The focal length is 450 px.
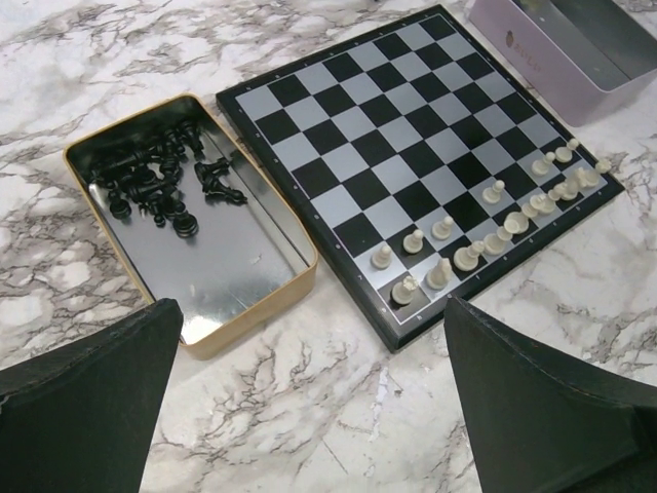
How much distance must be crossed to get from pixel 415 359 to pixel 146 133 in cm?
29.5

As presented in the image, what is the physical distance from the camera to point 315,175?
1.279ft

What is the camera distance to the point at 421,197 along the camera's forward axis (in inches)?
15.33

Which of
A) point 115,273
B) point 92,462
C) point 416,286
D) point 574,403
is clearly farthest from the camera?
point 115,273

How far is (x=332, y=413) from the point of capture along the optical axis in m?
0.324

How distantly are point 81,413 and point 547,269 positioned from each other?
38.9 centimetres

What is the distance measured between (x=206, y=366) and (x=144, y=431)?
21.8 cm

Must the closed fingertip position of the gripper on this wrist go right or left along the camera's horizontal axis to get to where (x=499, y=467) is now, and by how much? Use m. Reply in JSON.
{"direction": "right", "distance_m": 0.046}

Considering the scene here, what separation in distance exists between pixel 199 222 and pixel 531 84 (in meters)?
0.383

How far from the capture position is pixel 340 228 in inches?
14.56

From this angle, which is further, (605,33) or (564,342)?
(605,33)

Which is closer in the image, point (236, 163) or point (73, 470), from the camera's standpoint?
point (73, 470)

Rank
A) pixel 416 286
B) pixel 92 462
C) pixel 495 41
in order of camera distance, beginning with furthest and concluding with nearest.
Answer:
pixel 495 41 > pixel 416 286 > pixel 92 462

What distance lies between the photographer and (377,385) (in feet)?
1.101

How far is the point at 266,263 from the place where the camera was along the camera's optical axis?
36.5 cm

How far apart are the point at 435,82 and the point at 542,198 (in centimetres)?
17.2

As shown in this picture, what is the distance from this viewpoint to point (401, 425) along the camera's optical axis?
1.067 ft

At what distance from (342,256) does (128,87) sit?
270mm

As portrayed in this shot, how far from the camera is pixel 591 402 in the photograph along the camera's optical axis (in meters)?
0.066

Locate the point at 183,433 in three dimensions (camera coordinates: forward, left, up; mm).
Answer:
(309, 102, -131)

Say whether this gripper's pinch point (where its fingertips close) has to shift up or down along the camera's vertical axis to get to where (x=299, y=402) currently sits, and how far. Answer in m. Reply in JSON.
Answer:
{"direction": "down", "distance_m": 0.094}

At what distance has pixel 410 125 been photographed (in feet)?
1.385

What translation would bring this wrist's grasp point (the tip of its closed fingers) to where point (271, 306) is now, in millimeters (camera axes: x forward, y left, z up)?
(177, 36, -23)

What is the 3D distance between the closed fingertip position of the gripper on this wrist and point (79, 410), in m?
0.076

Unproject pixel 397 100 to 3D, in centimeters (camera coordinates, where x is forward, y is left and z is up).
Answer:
(43.4, -6.8, 14.3)

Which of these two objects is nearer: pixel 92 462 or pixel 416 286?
pixel 92 462

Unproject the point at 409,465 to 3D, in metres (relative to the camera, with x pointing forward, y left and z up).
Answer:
(0.314, -0.058, -0.157)
